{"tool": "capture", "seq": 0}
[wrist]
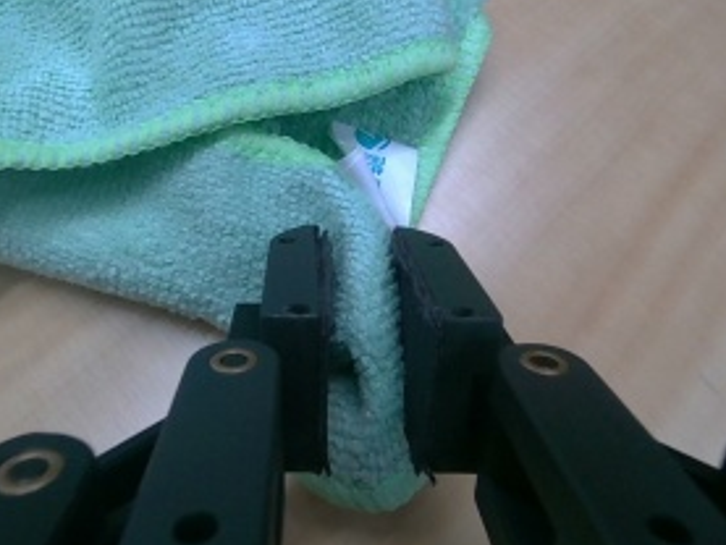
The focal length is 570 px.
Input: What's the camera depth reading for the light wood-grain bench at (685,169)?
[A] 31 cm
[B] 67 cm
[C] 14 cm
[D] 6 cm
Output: [C]
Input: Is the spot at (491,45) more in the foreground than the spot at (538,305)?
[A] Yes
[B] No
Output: [B]
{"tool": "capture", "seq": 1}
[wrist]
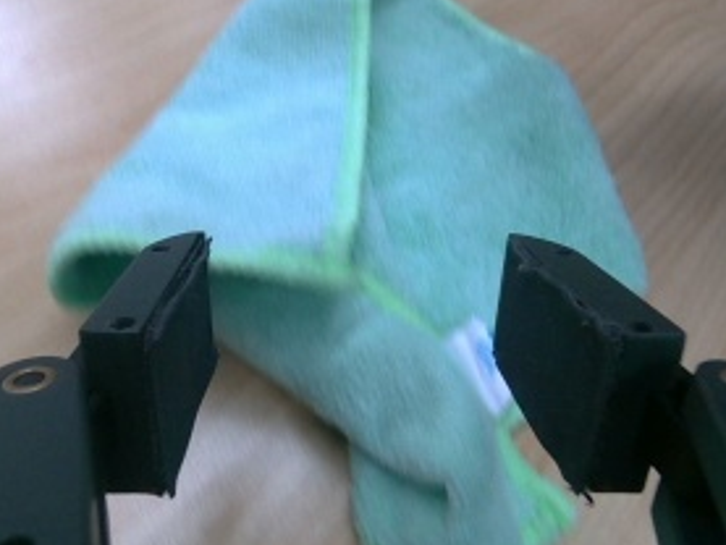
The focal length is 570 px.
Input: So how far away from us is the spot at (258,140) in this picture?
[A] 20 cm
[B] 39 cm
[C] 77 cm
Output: [A]
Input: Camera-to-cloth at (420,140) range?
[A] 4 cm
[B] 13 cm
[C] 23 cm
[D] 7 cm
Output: [C]
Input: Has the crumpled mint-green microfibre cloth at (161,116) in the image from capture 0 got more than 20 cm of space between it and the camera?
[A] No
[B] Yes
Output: [A]
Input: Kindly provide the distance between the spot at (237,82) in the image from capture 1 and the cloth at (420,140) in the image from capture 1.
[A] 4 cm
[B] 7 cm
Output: [B]
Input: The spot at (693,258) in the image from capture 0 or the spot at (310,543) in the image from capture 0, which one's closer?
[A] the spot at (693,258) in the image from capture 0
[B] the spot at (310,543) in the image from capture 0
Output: [B]
